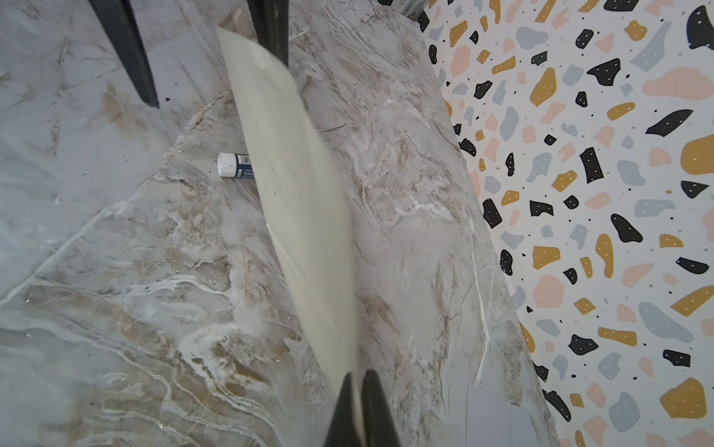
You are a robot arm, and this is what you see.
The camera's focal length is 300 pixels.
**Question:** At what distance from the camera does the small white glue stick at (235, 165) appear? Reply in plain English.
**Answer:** It's about 0.337 meters away.

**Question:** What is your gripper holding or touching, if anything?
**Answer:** A long, thin, cream-coloured piece

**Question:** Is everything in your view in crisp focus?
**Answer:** No, the nearest parts are blurry

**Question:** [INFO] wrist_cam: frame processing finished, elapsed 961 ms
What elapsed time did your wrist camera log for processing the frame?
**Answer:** 961 ms

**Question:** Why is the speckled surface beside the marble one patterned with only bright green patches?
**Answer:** It isn't; its patches are black, mustard, pink and grey

